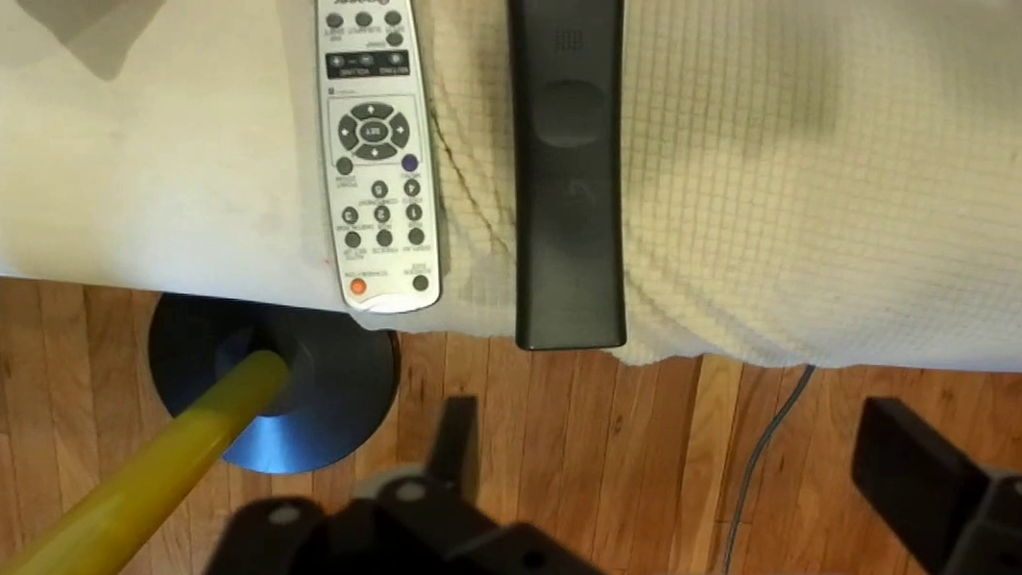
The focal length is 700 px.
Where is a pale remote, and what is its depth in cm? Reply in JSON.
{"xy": [379, 174], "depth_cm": 31.1}
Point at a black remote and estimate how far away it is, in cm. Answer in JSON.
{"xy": [571, 241], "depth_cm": 32.2}
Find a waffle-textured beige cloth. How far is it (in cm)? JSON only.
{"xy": [872, 193], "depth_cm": 34.4}
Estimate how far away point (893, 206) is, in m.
0.346
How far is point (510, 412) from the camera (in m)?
1.056
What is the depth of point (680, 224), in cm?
34.4
